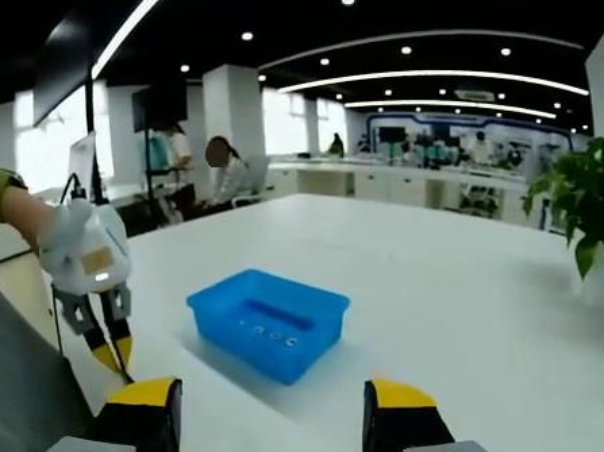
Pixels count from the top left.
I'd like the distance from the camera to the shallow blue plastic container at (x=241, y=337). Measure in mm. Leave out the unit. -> 279
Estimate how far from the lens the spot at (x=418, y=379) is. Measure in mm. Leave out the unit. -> 255
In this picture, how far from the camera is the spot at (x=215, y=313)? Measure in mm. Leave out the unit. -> 297
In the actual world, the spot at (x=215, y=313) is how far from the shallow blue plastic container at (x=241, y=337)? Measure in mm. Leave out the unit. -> 43
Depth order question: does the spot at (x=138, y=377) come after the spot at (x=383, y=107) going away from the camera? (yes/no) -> No.
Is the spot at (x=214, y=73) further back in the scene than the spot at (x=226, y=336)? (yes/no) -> Yes.
